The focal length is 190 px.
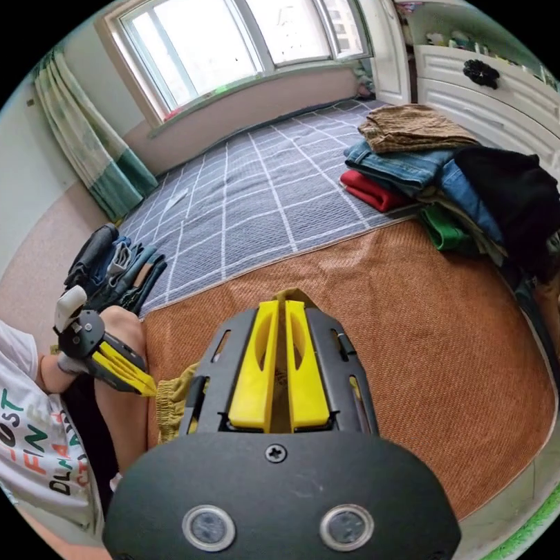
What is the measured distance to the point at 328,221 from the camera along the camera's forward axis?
1.774 ft

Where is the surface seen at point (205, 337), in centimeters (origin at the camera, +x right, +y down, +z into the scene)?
(-18.2, 13.5, 43.7)

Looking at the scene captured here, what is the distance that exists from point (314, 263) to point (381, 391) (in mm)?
317

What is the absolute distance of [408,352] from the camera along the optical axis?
0.291 metres

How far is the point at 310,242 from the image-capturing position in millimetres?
513

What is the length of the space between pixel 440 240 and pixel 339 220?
27.8 centimetres

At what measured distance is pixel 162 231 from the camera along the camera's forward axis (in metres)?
0.856

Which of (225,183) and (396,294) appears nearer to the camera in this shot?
(396,294)

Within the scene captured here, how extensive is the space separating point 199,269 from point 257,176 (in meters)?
0.536

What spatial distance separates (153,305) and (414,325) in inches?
28.09

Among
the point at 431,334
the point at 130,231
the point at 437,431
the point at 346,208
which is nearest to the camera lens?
the point at 437,431

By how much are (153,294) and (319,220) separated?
0.588m

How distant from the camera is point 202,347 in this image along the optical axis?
0.424 metres

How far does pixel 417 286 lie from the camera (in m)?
0.351

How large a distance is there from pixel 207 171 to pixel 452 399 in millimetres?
1512

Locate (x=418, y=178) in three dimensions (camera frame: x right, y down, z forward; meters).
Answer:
(0.324, -0.254, 0.361)

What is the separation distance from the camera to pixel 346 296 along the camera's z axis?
394mm

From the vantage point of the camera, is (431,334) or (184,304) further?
(184,304)

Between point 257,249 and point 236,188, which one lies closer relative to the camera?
point 257,249

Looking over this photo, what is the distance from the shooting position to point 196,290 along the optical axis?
52.8 centimetres

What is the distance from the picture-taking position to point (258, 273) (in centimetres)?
49.9

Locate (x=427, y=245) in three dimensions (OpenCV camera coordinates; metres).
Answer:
(0.358, -0.096, 0.390)

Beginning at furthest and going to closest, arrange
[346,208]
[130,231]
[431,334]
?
[130,231] → [346,208] → [431,334]
